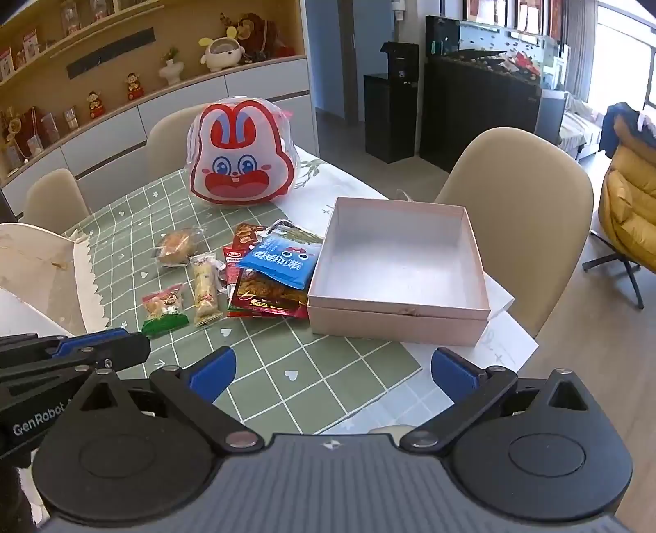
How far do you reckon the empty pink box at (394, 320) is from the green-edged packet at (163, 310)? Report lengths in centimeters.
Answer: About 30.6 centimeters, straight-line.
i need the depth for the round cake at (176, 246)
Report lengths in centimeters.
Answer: 44.3 centimeters or so.
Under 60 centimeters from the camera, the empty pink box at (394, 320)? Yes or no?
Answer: yes
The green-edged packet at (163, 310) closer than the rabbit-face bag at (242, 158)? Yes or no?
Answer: yes
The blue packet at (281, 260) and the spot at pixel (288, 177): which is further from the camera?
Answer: The spot at pixel (288, 177) is the farther one.
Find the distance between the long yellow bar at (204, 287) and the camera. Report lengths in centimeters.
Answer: Close to 39.5 centimeters.
